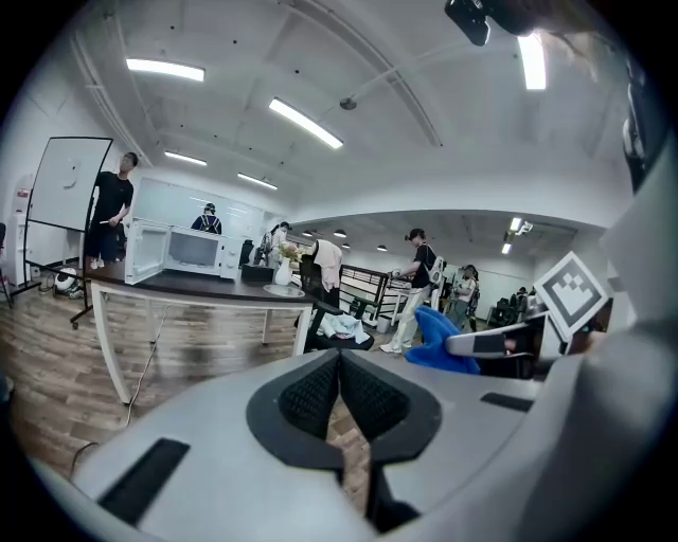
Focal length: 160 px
What's the range from the camera to pixel column 242, row 176?
Answer:
about 4.05 m
how far away is the cloth located at column 435, row 342 from the camera in this shot
Answer:
about 0.18 m
Camera distance of the table located at column 201, row 289?
Answer:
about 0.59 m
i need the depth for pixel column 232, row 368
Answer:
about 1.04 m
What's the 3D distance the cloth located at column 435, row 342 to the table located at column 201, row 289?
Answer:
about 0.85 m
Check which of pixel column 392, row 323 and pixel column 236, row 222 is farther from the camera.
Answer:
pixel column 236, row 222
Tell me the distance from the viewpoint to pixel column 353, row 237.
Answer:
about 5.89 m
